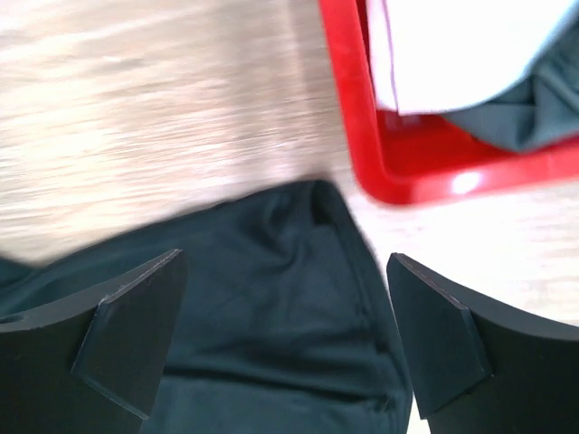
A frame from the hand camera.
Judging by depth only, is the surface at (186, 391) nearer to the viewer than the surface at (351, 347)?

no

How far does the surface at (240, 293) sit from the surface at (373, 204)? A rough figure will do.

12 centimetres

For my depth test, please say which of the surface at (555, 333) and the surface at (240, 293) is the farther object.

the surface at (240, 293)

